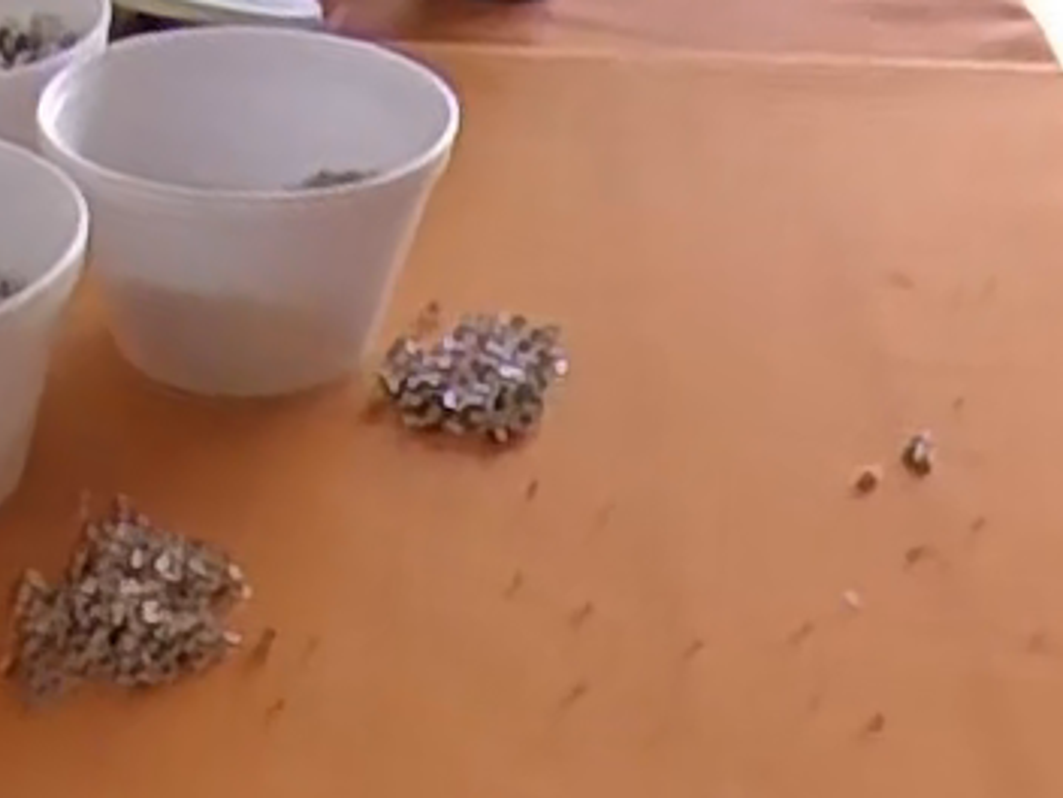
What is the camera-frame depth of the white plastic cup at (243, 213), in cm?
62.1
